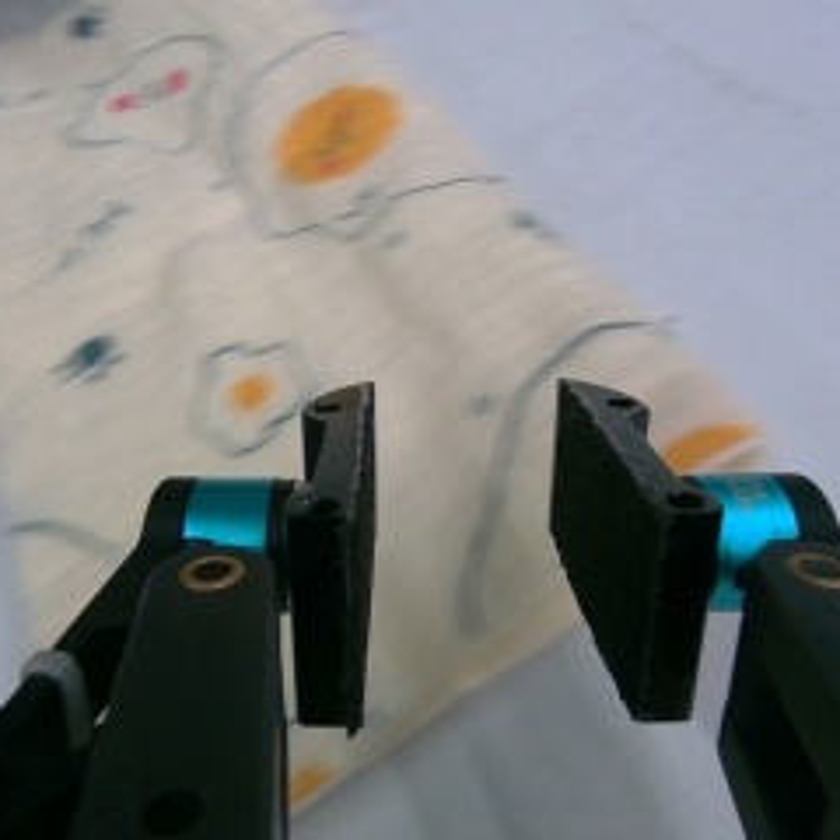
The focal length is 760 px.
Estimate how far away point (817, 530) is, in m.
0.071
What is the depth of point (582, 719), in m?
0.129
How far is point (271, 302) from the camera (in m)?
0.196
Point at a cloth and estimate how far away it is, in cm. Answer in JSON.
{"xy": [236, 236], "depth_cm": 21.3}
